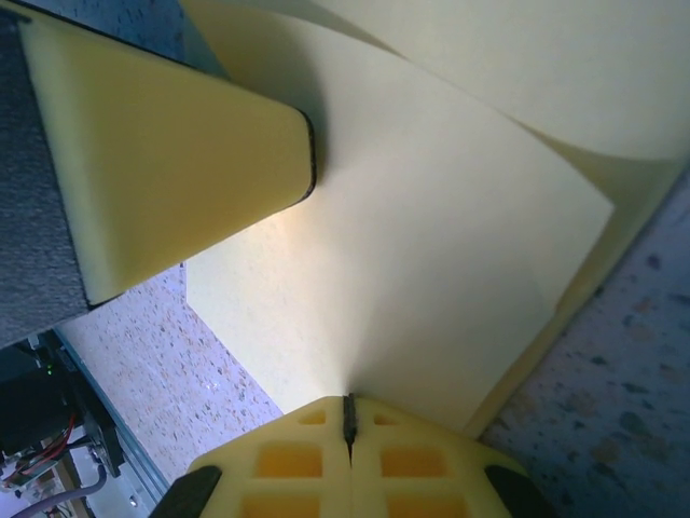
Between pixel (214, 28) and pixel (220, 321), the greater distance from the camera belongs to pixel (220, 321).
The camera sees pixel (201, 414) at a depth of 0.17 meters.
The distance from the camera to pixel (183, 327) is 0.16 meters.
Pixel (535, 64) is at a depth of 0.05 meters.
